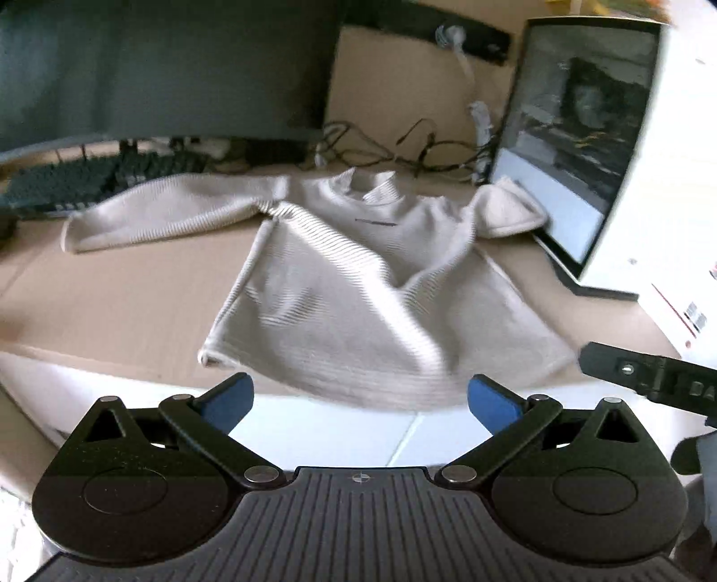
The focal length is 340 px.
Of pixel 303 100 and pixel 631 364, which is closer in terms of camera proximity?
pixel 631 364

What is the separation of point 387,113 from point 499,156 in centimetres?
24.7

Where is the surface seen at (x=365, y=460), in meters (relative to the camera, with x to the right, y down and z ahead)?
(0.007, 0.179, 0.335)

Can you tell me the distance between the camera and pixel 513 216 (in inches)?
17.52

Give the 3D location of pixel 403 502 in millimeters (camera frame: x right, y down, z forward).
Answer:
(8, 38, 52)

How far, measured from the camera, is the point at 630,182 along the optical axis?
0.968 ft

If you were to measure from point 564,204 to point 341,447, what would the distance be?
454mm

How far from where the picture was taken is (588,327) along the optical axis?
1.168 feet

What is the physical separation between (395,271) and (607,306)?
361 millimetres

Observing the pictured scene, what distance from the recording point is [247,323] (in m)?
0.253

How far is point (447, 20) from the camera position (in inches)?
18.74

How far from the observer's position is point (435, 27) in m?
0.486

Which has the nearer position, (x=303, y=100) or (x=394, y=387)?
(x=394, y=387)

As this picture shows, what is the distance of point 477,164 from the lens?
0.682 metres

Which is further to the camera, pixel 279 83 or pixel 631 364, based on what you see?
pixel 279 83

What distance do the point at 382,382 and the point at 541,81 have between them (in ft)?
1.910

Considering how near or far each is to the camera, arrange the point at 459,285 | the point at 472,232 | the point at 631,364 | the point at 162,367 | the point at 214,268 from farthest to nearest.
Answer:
the point at 472,232 > the point at 459,285 > the point at 214,268 > the point at 162,367 > the point at 631,364

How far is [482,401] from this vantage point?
122 millimetres

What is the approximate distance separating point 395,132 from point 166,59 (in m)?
0.462

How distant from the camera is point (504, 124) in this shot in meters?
0.570

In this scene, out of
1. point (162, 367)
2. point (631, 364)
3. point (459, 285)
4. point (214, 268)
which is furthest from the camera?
point (459, 285)

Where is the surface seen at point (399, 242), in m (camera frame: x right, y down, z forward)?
(0.050, -0.065, 0.404)

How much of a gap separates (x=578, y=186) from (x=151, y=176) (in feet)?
2.005
